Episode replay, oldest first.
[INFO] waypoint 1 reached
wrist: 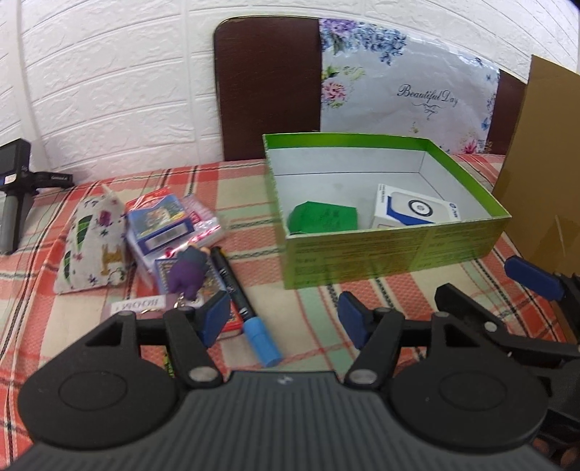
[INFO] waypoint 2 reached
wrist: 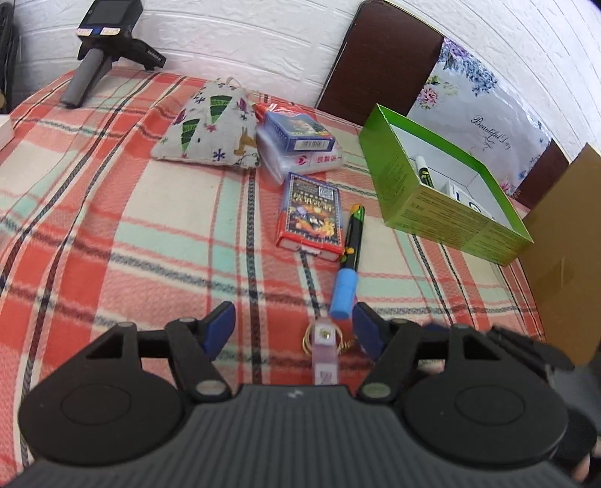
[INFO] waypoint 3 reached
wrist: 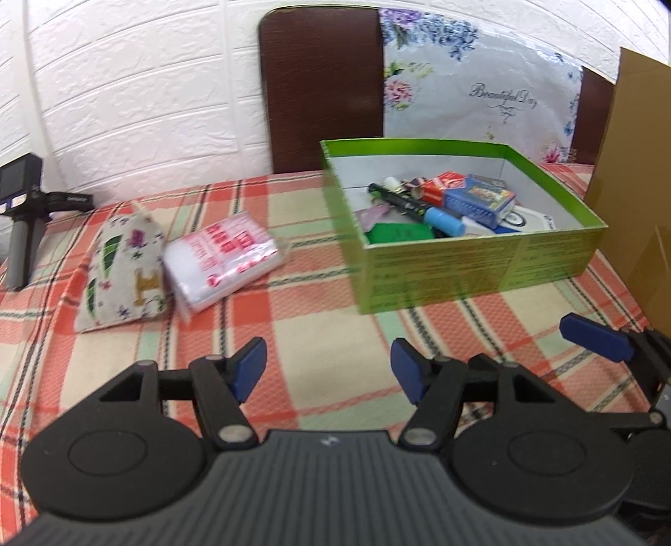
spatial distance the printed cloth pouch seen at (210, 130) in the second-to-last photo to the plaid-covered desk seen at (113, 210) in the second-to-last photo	11.7 centimetres
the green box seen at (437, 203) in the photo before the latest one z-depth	27.7 centimetres
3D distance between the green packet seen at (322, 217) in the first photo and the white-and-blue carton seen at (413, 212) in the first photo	10.9 centimetres
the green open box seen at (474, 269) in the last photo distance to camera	23.0 centimetres
